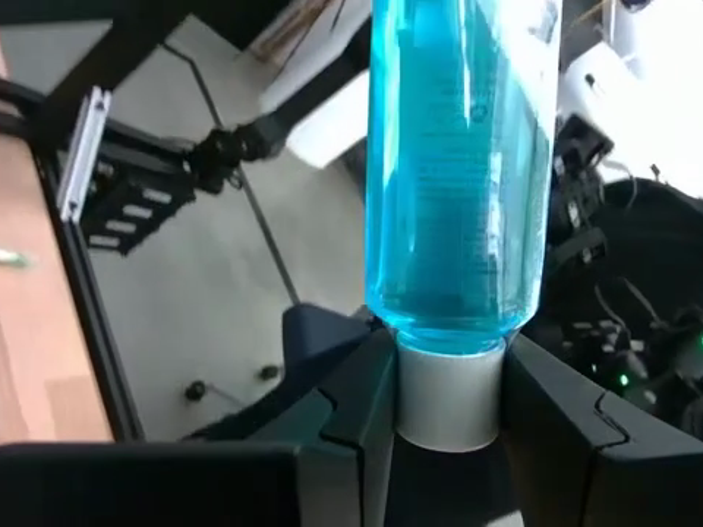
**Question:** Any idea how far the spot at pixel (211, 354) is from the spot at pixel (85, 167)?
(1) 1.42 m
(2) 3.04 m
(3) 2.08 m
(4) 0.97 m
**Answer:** 1

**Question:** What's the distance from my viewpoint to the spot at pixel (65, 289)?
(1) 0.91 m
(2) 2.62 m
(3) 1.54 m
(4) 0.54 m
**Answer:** 4

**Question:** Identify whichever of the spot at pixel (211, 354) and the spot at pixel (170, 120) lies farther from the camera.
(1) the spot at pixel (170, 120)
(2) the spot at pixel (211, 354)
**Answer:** 1

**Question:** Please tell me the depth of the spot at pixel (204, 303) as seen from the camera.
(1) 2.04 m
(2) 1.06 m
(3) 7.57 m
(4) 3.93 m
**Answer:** 1

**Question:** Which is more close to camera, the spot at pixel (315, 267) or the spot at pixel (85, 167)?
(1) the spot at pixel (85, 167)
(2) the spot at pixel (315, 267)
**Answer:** 1

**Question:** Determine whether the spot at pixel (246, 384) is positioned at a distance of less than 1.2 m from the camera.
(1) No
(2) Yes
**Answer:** 1

